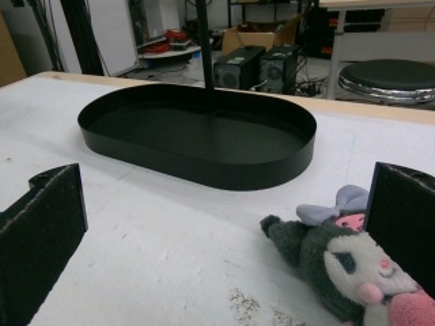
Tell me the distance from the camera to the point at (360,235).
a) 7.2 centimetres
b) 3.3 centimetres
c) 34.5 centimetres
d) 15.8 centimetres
d)
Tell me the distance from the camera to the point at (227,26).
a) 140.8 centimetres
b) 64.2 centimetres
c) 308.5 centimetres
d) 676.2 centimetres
c)
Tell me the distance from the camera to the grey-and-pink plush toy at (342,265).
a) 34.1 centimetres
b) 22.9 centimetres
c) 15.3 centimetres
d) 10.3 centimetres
c)
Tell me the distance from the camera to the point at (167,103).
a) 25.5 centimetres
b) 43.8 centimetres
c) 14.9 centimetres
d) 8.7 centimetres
b)
